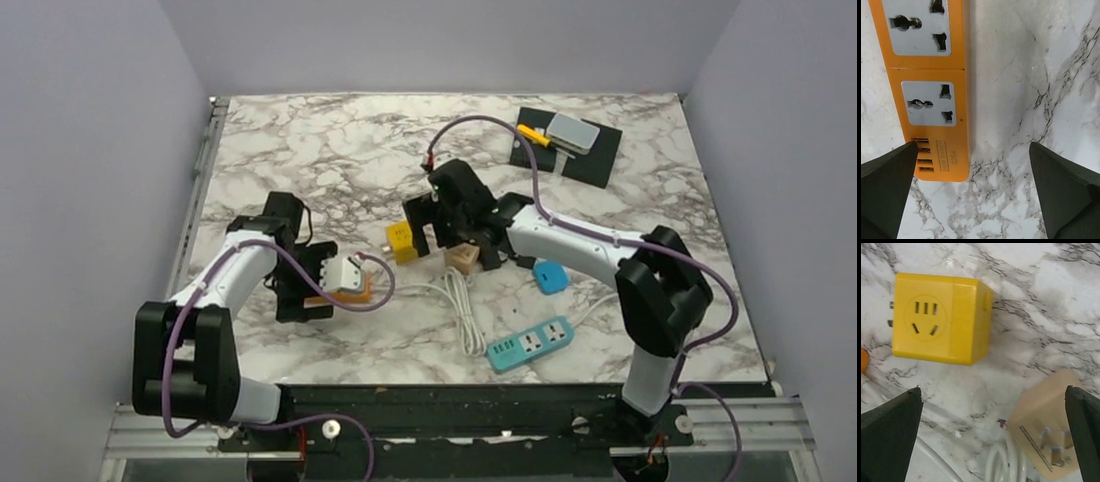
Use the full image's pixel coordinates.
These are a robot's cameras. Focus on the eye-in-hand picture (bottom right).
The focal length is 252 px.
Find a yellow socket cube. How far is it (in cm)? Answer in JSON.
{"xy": [940, 319], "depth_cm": 16.9}
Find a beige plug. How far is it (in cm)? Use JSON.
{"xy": [1048, 430], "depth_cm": 16.8}
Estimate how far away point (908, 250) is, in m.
0.23
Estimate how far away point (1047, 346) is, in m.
0.22
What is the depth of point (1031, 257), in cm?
21.2
